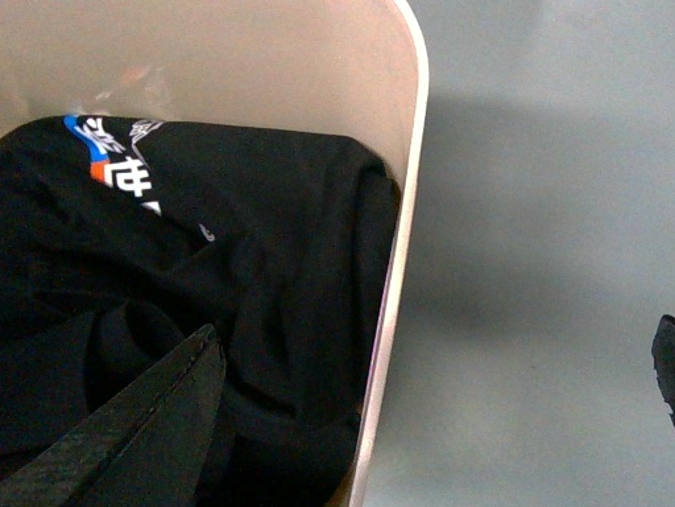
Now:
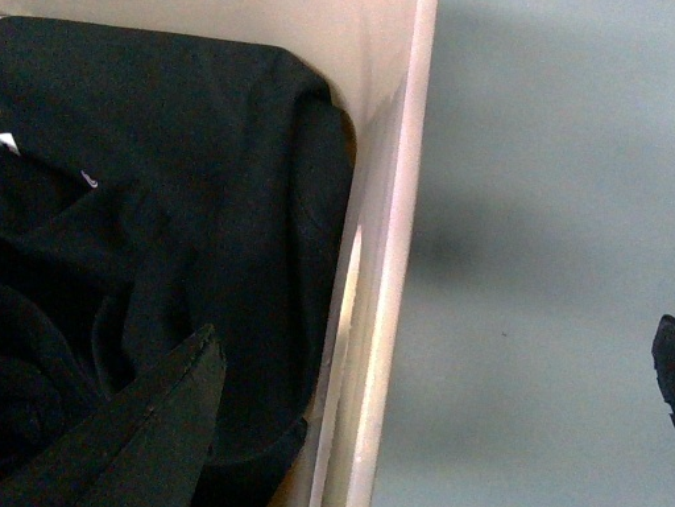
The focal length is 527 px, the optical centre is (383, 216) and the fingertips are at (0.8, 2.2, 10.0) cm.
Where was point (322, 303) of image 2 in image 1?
[374, 317]
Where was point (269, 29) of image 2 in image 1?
[341, 124]
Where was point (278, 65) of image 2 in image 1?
[348, 148]
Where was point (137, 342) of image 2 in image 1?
[242, 352]
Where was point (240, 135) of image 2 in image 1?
[320, 197]
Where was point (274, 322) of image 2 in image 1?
[341, 331]
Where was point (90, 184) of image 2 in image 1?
[208, 239]
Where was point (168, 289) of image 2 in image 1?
[264, 310]
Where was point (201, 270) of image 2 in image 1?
[289, 295]
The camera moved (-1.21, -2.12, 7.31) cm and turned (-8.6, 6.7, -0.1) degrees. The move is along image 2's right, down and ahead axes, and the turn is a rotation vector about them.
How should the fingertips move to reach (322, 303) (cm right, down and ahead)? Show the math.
In image 1: (374, 317)
Lens distortion: small
Without the rotation = (374, 317) rotated by (8.6, -6.7, 0.1) degrees = (312, 237)
Shift in y = 237 - 303 = -66 px
Pixels from centre = 237 - 216 = 21 px
Depth = (focal length × move down - pixels from centre × move ahead) / shift = (527 × (-2.12) - 21 × 7.31) / (-66) = (-1117.24 - 153.51) / (-66) = -1270.75 / (-66) = 19.3 cm
Right of the camera = (x - centre x) × depth / focal length = (322 - 383) × 19.3 / 527 = -2.2 cm
Down from the camera = (y - centre y) × depth / focal length = (303 - 216) × 19.3 / 527 = 3.2 cm
Offset = (right, down, depth) - fingertips = (-2.2, 3.2, 19.3) - (0.8, 2.2, 10.0) = (-3.0, 1.0, 9.3) cm
Would closing now pinch that exact spot? no
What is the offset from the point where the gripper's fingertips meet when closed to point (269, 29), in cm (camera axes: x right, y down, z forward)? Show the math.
In image 1: (341, 124)
Lens distortion: small
Without the rotation = (341, 124) rotated by (8.6, -6.7, 0.1) degrees = (275, 37)
Shift in y = 37 - 29 = 8 px, too small to triangulate
Estimated depth ≈ 20.5 cm
Right of the camera = (x - centre x) × depth / focal length = (269 - 383) × 20.5 / 527 = -4.4 cm
Down from the camera = (y - centre y) × depth / focal length = (29 - 216) × 20.5 / 527 = -7.3 cm
Offset = (right, down, depth) - fingertips = (-4.4, -7.3, 20.5) - (0.8, 2.2, 10.0) = (-5.2, -9.5, 10.5) cm
Would closing now pinch that exact spot? no
